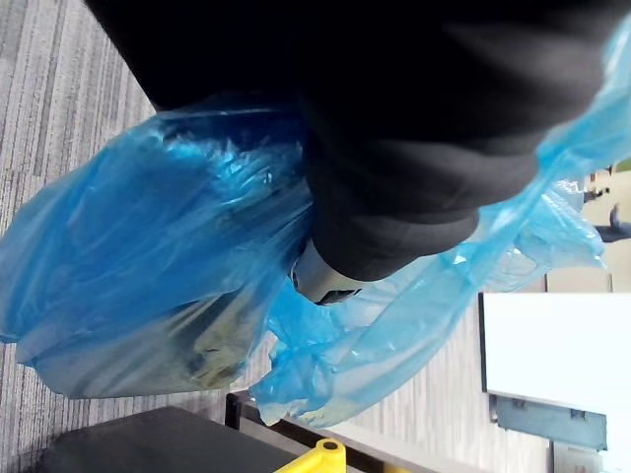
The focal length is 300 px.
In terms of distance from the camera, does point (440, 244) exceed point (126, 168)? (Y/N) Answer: N
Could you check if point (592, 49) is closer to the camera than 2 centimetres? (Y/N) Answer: N
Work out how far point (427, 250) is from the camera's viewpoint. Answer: It's 7.5 centimetres away.
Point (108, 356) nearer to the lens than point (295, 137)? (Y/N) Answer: N
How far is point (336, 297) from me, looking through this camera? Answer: Roughly 10.2 centimetres.
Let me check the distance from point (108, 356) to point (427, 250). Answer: Estimated: 13.7 centimetres.
